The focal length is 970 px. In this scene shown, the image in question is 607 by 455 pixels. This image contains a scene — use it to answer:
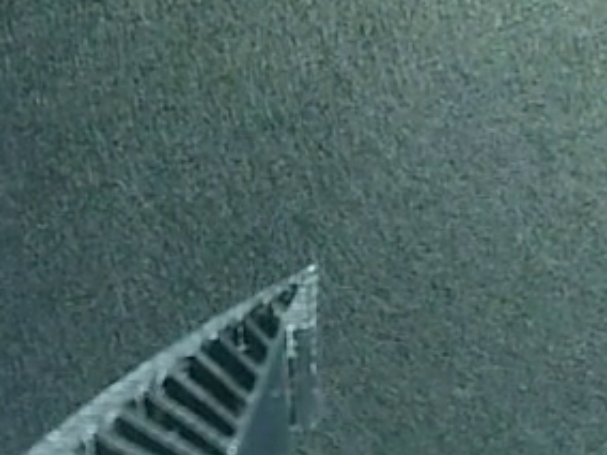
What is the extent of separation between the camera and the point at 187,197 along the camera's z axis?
0.260m

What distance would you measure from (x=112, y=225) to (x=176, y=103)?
0.036 metres

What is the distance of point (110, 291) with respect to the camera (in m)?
0.263

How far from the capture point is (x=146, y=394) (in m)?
0.107

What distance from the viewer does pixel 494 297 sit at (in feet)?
0.786

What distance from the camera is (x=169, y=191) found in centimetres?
26.2

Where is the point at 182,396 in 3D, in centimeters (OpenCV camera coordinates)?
(-1.3, 1.8, 10.9)

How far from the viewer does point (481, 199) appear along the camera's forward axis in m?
0.242

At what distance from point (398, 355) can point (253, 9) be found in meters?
0.099

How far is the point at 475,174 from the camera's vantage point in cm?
24.3

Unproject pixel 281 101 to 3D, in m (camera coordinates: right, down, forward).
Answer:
(-0.006, -0.033, 0.256)

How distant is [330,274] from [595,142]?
2.94 inches

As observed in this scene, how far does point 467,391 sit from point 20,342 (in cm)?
11.8

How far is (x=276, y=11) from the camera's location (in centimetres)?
25.9

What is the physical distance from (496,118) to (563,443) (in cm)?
8.0

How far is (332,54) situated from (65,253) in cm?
8.8

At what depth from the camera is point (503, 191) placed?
0.241 meters

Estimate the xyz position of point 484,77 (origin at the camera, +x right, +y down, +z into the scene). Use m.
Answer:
(0.046, -0.038, 0.244)
